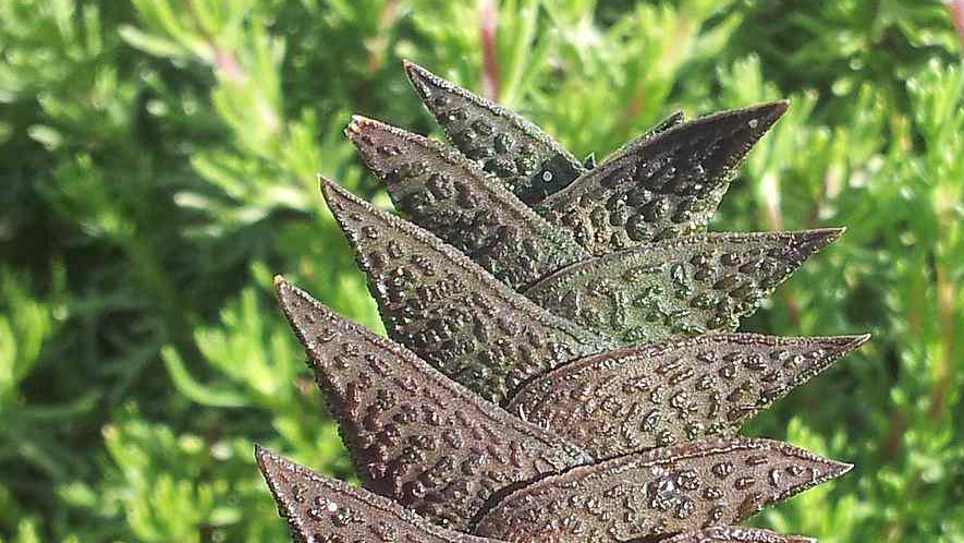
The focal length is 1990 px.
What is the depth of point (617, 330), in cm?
16.0
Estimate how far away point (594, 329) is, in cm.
16.0
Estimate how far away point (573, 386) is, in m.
0.156
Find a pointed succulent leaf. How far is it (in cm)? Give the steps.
Pixel: (655, 495)
Endpoints: (471, 528), (850, 465)
Size in pixels = √((850 - 471)² + (528 - 465)²) = 384 px
Physical size ≈ 3.0 cm
Depth = focal length × physical size / size in pixels = 1990 × 3.0 / 384 = 15.5 cm
